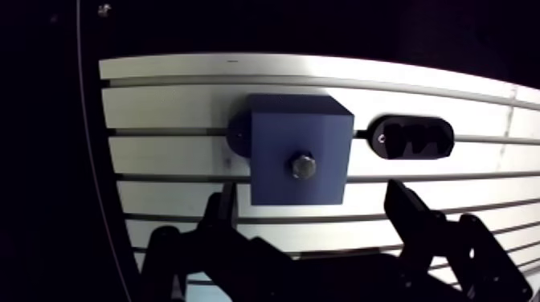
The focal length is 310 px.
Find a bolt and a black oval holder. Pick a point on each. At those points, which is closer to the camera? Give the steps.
Bolt: pixel (303, 166), depth ≈ 22.0 cm
Black oval holder: pixel (409, 138), depth ≈ 26.2 cm
Comparison: 22.0 < 26.2
Closer: bolt
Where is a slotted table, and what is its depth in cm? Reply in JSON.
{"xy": [177, 112], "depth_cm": 28.1}
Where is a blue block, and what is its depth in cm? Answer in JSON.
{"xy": [299, 150], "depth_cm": 22.3}
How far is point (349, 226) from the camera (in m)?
0.338
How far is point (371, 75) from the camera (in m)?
0.272
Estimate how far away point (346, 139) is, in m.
0.221
